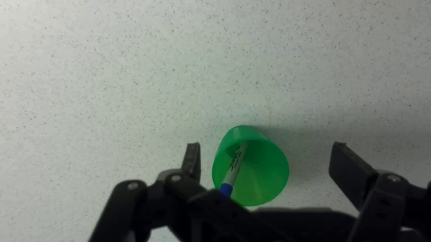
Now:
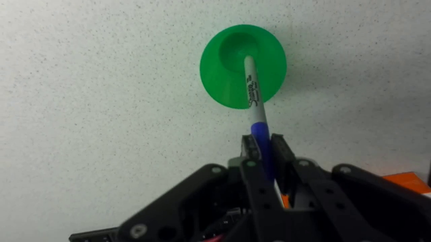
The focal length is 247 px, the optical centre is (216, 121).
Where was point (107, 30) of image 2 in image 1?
[102, 99]
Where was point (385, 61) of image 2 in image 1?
hidden
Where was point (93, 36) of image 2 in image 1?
[87, 102]
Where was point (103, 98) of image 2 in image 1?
[86, 159]
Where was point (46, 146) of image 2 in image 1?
[14, 199]
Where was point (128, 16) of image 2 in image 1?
[124, 89]
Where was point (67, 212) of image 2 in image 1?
out of view
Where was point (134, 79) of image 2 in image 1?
[119, 144]
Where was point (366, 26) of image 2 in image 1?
[333, 123]
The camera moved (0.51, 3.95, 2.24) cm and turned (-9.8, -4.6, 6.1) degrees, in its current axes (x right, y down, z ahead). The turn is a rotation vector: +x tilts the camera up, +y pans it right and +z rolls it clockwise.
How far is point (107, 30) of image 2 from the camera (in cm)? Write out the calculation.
Match in image 1: (102, 99)
Lens distortion: small
Corrected for the turn = (102, 99) rotated by (9.8, 4.6, -6.1) degrees = (119, 68)
Parallax in y = 68 - 30 = 38 px
Pixels from centre = 68 - 121 = -53 px
Depth = (focal length * move down - pixels from centre * move ahead) / parallax = (247 * 3.95 - (-53) * 2.24) / 38 = (975.65 - (-118.72)) / 38 = 1094.37 / 38 = 28.8 cm
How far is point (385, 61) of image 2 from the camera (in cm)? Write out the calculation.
Match in image 1: hidden, so can't triangulate
Depth: about 29.2 cm
